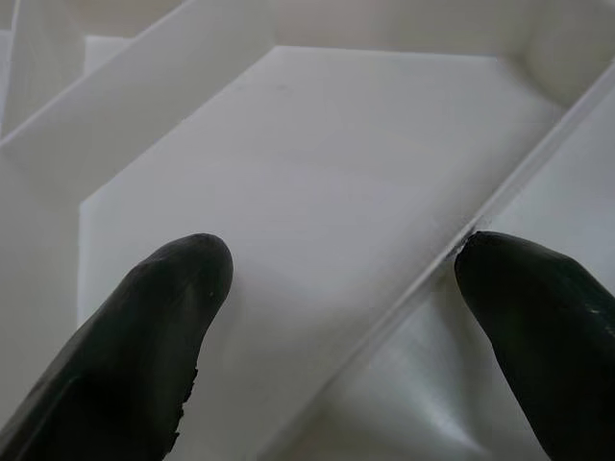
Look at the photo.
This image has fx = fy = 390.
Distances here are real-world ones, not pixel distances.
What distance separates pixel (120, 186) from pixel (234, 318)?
8.3 centimetres.
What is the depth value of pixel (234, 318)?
10.7 centimetres.
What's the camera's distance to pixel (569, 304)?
6.5 centimetres.
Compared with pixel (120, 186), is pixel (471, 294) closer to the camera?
Yes.
